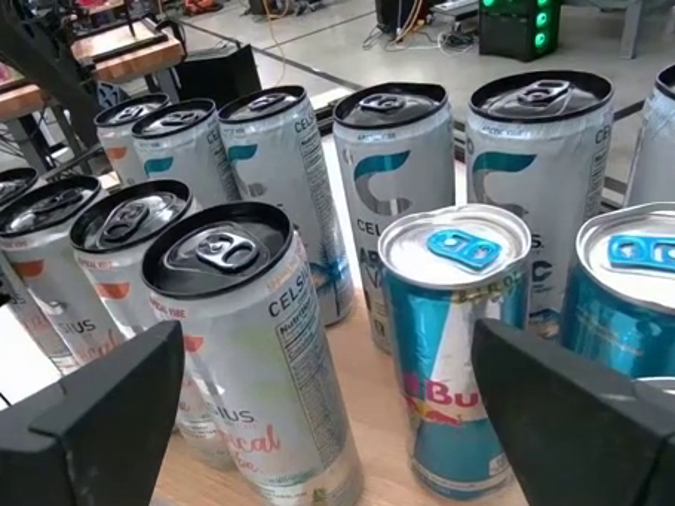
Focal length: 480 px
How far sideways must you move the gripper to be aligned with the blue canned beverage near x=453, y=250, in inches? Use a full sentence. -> For the fingers to line up with the blue canned beverage near x=453, y=250, the hand should shift 1.9 inches to the right.
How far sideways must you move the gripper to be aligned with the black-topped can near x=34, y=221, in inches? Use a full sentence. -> For the fingers to line up with the black-topped can near x=34, y=221, the hand should shift 4.9 inches to the left.
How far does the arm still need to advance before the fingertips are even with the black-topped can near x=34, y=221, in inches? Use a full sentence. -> For the fingertips to be even with the black-topped can near x=34, y=221, the arm must advance 4.5 inches.
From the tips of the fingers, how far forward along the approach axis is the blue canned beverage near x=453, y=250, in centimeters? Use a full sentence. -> In the gripper's forward direction, the gap from the tips to the blue canned beverage near x=453, y=250 measures 6.1 centimeters.
